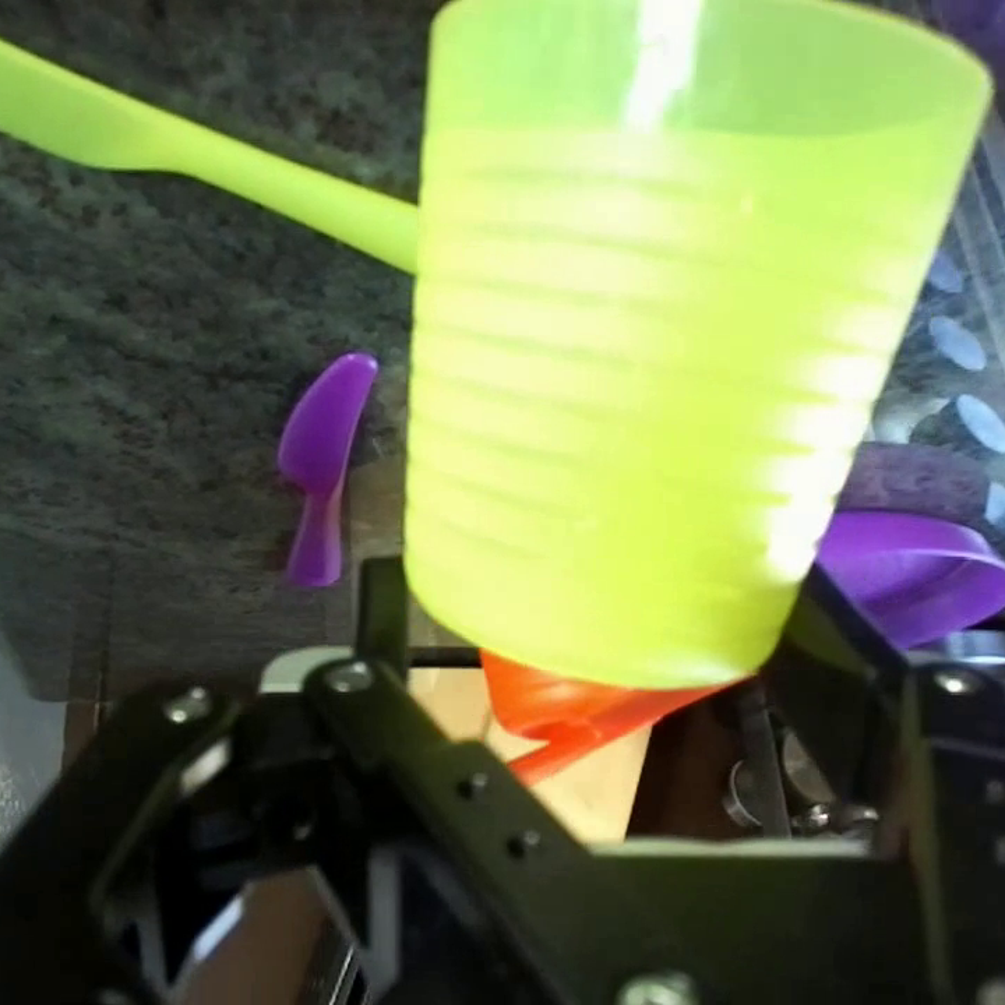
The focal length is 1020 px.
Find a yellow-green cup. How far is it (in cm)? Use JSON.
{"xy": [695, 151], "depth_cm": 11.0}
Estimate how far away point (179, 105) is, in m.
0.19
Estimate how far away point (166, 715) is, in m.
0.11
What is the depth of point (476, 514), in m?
0.14
